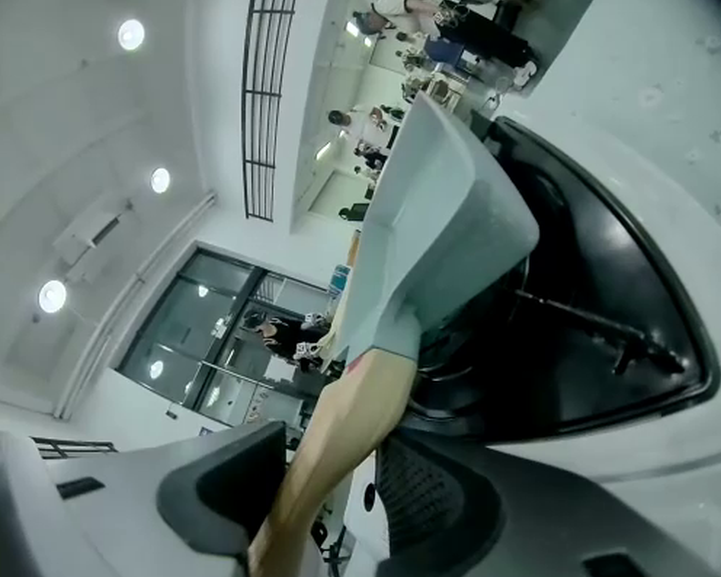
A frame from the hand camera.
- the spot at pixel (215, 146) observed depth: 4.08 m
- est. distance the spot at pixel (247, 164) to the spot at pixel (185, 263): 2.91 m
- the spot at pixel (247, 164) camera depth: 4.40 m
- estimated 3D distance, the spot at pixel (150, 196) to the spot at pixel (215, 146): 1.95 m
- distance from the spot at pixel (227, 313) to the spot at pixel (141, 311): 1.97 m
